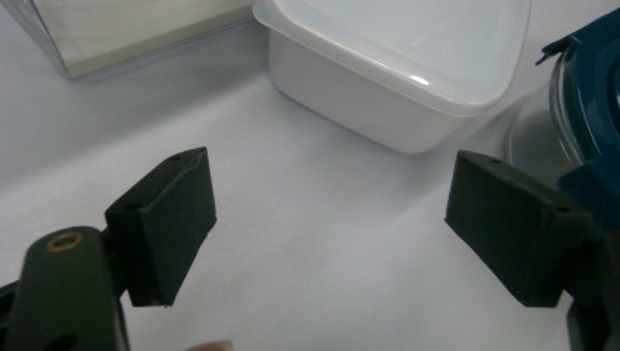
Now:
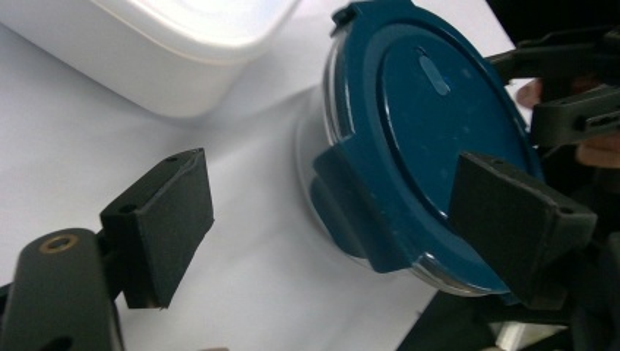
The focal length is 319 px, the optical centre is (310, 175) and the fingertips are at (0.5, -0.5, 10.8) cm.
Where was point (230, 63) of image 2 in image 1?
[475, 115]
